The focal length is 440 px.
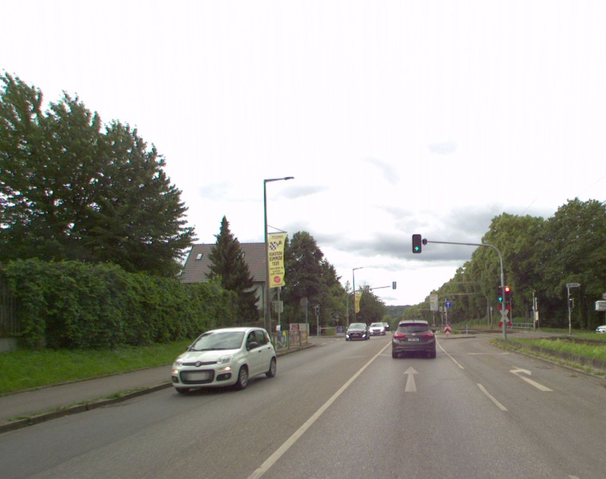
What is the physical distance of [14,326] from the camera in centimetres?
1490

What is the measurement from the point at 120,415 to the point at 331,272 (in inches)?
2663

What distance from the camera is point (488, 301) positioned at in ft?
212

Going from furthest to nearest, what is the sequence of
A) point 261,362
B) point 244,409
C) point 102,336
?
1. point 102,336
2. point 261,362
3. point 244,409

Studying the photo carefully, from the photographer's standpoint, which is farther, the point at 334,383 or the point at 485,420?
the point at 334,383

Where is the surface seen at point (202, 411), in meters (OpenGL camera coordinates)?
(-1.79, -3.16, -8.34)

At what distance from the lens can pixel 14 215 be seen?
68.2ft

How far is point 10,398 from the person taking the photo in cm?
1097

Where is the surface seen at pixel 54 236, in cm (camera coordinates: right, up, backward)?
(-1025, -13, -2227)

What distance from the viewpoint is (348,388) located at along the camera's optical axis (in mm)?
9350

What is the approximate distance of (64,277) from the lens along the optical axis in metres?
16.4

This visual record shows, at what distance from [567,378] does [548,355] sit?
440 cm

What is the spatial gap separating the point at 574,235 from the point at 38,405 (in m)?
44.9

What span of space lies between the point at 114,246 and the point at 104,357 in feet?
23.6

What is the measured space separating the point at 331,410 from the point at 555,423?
363 centimetres

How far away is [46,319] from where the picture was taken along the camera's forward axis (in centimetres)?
1594

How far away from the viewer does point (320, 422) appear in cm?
626

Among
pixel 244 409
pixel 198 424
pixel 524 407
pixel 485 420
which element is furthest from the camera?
pixel 244 409

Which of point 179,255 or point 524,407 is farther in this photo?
point 179,255

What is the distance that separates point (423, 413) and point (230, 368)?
574 cm

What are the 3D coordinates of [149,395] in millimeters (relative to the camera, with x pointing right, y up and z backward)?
(-3604, -3784, -11328)

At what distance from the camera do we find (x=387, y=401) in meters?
7.47

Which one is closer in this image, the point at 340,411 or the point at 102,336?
the point at 340,411
